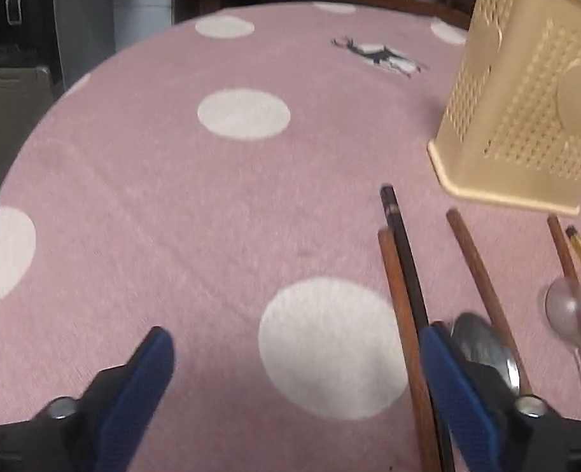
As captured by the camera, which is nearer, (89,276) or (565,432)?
(565,432)

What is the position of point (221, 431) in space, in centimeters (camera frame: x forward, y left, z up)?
(13.7, 2.7, -7.6)

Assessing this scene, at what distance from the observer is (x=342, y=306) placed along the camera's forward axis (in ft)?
0.59

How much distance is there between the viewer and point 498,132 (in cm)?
20.5

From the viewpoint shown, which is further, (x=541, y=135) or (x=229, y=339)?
(x=541, y=135)

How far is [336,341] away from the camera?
6.65 inches

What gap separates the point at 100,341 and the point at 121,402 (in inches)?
3.62

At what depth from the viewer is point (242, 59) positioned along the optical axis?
34.2 cm

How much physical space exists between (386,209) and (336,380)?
108 mm

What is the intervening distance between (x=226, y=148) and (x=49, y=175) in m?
0.12

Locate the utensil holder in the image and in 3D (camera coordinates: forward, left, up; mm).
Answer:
(545, 104), at (183, -149, 76)

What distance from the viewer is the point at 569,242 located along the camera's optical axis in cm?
23.1

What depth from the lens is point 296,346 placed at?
0.17m

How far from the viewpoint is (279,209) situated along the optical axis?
21.8 centimetres

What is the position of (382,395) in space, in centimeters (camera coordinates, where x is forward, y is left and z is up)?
(15.4, -3.9, -6.8)

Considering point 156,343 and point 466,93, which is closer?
point 156,343

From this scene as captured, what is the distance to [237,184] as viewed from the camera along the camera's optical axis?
0.747 ft

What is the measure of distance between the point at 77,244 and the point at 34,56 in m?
0.74
